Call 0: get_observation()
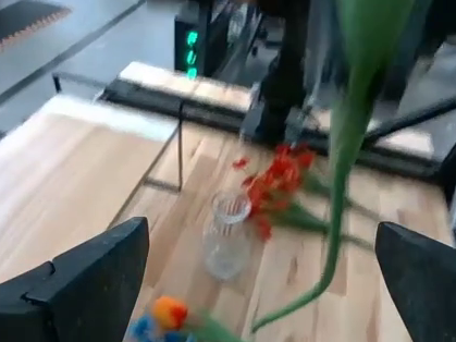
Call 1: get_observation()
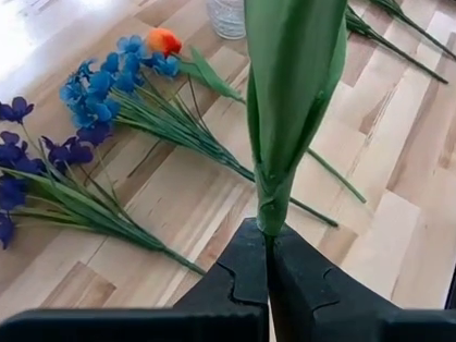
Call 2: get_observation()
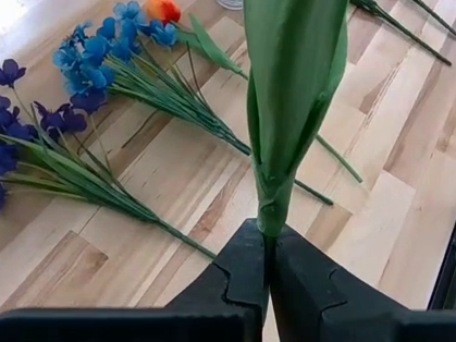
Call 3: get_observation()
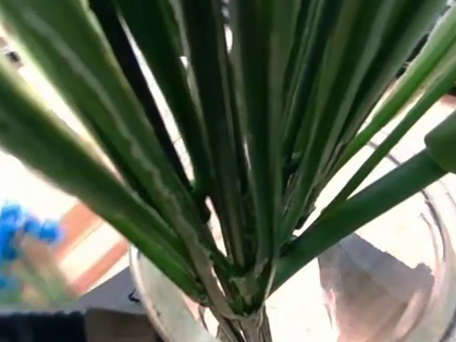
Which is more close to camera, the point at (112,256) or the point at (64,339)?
The point at (64,339).

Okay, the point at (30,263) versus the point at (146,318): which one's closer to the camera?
The point at (146,318).

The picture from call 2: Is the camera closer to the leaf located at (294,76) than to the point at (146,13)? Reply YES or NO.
YES.

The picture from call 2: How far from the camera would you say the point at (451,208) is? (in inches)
14.9 inches.

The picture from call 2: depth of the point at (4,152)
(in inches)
11.9 inches.

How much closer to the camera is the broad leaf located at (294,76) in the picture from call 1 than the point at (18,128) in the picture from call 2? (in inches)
8.9 inches.

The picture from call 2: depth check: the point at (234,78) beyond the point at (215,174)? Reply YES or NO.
YES.

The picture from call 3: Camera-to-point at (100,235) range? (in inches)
13.7 inches.

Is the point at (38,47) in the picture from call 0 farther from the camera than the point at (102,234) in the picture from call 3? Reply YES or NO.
YES.

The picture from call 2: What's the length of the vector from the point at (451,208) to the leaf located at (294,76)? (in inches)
15.1 inches.

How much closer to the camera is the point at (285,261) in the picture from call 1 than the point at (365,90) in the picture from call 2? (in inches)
14.2 inches.

